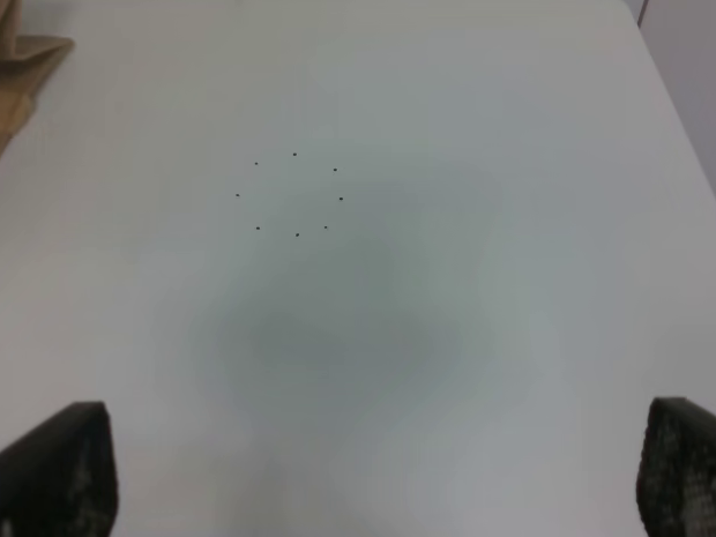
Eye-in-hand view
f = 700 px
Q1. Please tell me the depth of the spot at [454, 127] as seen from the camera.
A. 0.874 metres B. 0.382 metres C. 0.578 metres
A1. C.

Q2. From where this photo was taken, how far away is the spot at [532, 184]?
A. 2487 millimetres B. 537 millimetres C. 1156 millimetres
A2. B.

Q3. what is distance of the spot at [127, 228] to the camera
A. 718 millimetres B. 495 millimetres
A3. B.

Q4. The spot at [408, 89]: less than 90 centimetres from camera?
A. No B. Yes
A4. B.

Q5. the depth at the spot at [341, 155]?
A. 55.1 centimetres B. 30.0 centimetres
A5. A.

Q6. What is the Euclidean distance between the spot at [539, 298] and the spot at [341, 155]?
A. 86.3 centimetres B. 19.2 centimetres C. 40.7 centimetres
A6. B.

